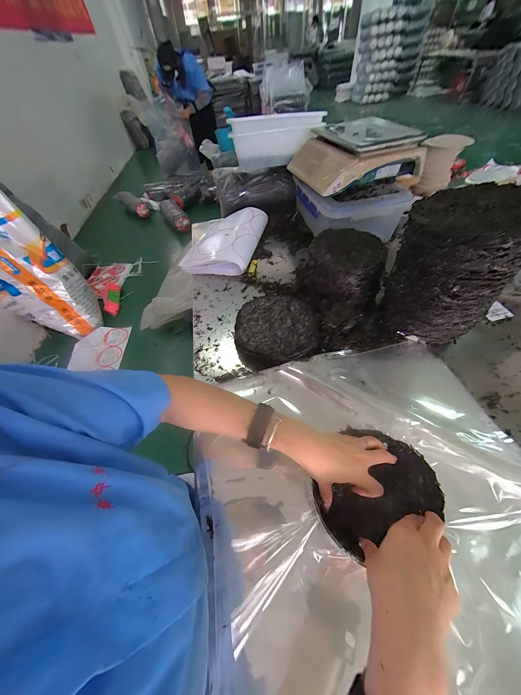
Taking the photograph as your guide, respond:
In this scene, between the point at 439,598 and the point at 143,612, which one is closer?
the point at 143,612

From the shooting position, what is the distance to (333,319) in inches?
21.23

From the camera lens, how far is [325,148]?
0.68 metres

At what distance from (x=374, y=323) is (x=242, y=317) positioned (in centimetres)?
34.3

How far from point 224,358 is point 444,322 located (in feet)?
1.61

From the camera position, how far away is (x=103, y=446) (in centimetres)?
24.6

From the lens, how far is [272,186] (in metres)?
0.94

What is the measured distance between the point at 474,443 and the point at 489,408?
4.53 inches

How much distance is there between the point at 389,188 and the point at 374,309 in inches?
17.90

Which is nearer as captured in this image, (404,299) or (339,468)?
(339,468)

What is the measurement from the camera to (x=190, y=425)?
0.34 meters

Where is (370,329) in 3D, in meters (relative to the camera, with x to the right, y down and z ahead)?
(0.276, -0.046, 0.559)

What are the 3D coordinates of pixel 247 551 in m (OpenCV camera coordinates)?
(-0.023, 0.349, 0.380)

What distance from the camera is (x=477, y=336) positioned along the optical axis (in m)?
0.56

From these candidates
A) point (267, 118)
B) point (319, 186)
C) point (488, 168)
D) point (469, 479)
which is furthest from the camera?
point (488, 168)

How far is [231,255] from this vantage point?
734 millimetres

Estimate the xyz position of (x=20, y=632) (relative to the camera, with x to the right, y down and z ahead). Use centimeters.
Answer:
(-14.3, 17.0, 13.3)

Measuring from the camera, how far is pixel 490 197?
15.96 inches

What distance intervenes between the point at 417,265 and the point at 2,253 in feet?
6.09

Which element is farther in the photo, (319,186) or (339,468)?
(319,186)

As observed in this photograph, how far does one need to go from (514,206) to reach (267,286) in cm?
52.1

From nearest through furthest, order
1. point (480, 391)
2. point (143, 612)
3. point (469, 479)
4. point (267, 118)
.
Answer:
point (143, 612), point (469, 479), point (480, 391), point (267, 118)

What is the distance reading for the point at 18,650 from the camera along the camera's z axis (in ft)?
0.42
